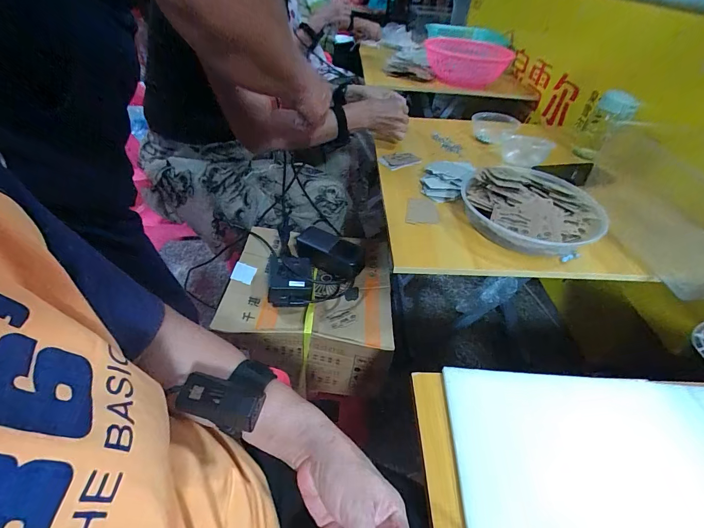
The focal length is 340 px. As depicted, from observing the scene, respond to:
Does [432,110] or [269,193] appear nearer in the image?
[269,193]

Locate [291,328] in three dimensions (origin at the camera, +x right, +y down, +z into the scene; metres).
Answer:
(-0.103, 0.109, 0.572)

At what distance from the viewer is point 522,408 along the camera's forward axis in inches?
14.96

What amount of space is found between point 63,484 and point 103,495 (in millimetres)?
25

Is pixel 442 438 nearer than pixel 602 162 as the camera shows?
Yes

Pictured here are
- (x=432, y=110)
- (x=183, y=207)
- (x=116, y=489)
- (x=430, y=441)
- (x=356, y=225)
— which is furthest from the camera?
(x=432, y=110)

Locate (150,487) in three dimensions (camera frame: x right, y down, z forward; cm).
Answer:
(-12.8, 14.2, 21.4)

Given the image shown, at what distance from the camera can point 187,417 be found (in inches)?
13.97

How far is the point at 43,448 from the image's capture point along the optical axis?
16.3 centimetres

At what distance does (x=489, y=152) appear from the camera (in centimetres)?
91.6

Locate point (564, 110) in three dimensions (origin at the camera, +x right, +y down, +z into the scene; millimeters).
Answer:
(743, -537, 1176)

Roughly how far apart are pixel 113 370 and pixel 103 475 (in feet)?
0.21

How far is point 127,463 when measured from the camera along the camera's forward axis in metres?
0.20

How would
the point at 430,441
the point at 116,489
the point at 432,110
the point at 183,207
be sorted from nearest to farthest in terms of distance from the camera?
the point at 116,489 < the point at 430,441 < the point at 183,207 < the point at 432,110

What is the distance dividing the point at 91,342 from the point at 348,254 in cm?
48.3

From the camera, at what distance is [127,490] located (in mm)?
197

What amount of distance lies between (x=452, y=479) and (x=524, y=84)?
6.307 ft

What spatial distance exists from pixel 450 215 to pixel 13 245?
23.88 inches

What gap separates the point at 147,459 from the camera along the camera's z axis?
0.714 feet

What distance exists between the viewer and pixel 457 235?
1.924ft

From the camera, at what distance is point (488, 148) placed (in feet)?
3.02

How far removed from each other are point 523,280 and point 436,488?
0.55 m
